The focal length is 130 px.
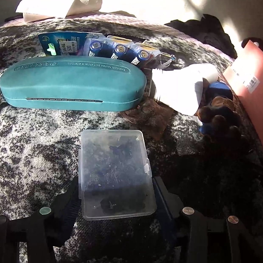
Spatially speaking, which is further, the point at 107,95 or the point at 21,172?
the point at 107,95

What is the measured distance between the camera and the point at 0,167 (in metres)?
0.095

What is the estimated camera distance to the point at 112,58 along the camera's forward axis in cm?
16.7

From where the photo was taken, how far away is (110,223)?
0.104 metres

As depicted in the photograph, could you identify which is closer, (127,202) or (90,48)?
(127,202)

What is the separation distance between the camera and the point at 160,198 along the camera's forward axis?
0.290 ft

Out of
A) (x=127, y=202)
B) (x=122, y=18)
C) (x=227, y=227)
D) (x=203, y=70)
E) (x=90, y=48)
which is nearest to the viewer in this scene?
(x=227, y=227)

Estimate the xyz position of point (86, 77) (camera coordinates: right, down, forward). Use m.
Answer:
(-0.040, -0.050, 0.131)

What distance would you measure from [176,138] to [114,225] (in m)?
0.111

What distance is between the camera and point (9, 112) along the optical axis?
12.6 centimetres

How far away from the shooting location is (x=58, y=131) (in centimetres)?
13.4

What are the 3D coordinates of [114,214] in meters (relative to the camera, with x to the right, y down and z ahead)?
(-0.010, 0.052, 0.088)

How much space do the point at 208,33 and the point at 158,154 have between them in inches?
23.93

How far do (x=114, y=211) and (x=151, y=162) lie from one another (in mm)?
66

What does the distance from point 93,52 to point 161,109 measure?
0.101 m

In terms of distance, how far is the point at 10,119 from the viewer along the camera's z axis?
0.399ft

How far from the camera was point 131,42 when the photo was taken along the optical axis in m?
0.155

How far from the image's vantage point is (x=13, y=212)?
3.21 inches

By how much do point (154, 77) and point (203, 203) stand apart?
0.482 feet

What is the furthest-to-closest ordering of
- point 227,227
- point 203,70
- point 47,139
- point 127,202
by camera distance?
point 203,70
point 47,139
point 127,202
point 227,227

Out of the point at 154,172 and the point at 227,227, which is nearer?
the point at 227,227

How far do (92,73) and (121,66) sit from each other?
0.111 ft

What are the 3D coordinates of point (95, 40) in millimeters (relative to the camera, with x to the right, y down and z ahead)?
(-37, -100, 146)
